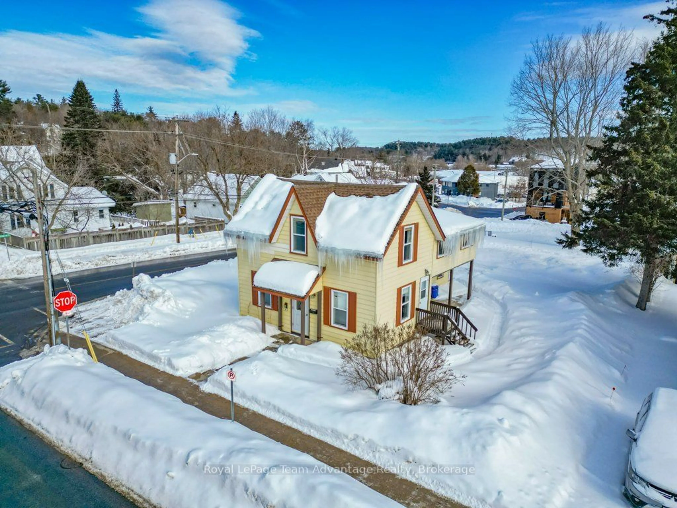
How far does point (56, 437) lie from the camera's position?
10539 millimetres

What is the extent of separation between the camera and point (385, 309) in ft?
51.0

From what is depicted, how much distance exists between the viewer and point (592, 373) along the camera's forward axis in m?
14.2

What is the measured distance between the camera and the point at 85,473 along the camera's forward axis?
944cm

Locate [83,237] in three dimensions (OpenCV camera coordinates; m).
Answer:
(-21.28, -1.40, 34.50)

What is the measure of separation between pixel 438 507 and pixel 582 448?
4332 mm

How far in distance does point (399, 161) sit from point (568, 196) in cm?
3338

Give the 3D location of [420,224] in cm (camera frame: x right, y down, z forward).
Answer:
(341, -125, 1725)

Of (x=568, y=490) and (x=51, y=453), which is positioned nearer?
(x=568, y=490)

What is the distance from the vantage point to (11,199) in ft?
127

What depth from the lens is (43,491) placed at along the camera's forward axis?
28.9ft

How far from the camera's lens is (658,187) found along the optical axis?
62.9ft

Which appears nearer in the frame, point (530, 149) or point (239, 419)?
point (239, 419)

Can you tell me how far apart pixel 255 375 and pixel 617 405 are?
1104 centimetres

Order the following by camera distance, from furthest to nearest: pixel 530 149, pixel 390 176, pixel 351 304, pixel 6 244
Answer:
pixel 390 176 → pixel 530 149 → pixel 6 244 → pixel 351 304

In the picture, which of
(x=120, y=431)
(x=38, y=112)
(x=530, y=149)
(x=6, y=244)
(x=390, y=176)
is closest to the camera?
(x=120, y=431)

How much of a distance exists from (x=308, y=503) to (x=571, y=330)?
13928mm

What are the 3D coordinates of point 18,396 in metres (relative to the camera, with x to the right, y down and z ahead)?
(-9.30, 4.15, 12.04)

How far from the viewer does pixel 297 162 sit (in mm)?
65812

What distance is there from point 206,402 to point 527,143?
36140 millimetres

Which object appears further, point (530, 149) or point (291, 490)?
point (530, 149)

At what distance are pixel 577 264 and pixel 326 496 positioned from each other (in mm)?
27969

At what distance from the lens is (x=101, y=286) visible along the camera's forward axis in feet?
80.2
